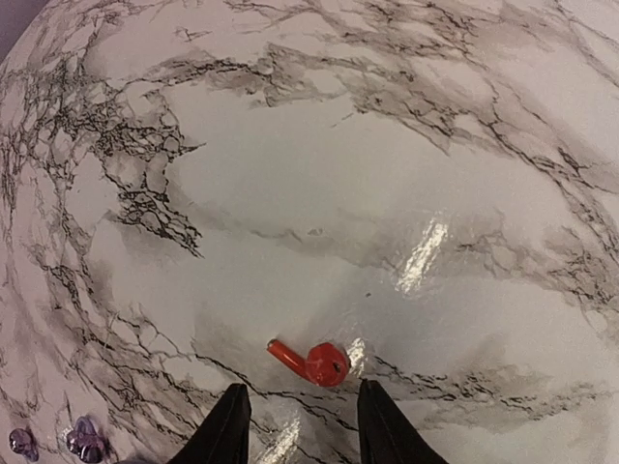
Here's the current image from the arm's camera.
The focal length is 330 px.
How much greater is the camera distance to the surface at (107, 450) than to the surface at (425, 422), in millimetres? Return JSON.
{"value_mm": 29}
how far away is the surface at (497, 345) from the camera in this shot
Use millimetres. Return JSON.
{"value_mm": 109}
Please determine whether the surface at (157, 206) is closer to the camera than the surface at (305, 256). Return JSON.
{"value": false}
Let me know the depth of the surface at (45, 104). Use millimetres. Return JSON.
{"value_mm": 233}
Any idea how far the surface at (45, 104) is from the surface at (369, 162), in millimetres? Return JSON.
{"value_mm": 297}
